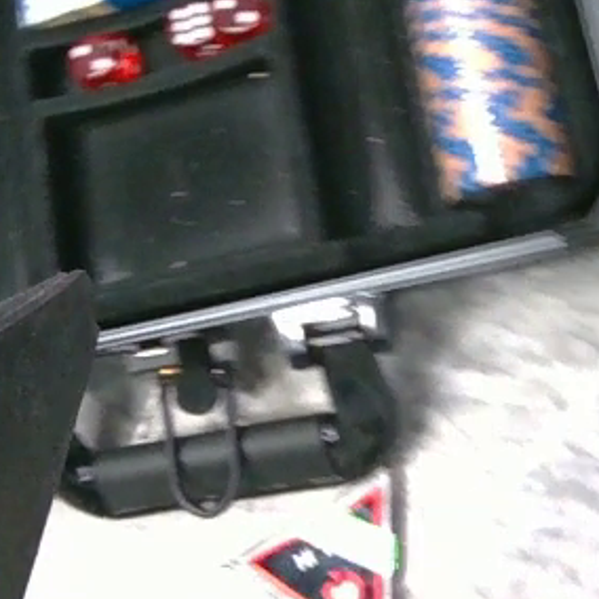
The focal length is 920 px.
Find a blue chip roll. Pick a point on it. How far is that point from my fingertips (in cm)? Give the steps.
Where the fingertips would meet: at (354, 298), depth ≈ 14.9 cm
Blue chip roll: at (494, 104), depth ≈ 26.9 cm
Forward = object depth − fingertip depth = 26.9 − 14.9 = 12.0 cm
Right of the fingertips ≈ 3.7 cm
Down from the fingertips ≈ -4.2 cm
Straight-line distance = √(forward² + right² + down²) = √(12.0² + 3.7² + (-4.2)²) = 13.2 cm
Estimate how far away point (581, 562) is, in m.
0.293
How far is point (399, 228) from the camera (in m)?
0.282
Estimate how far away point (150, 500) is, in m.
0.317
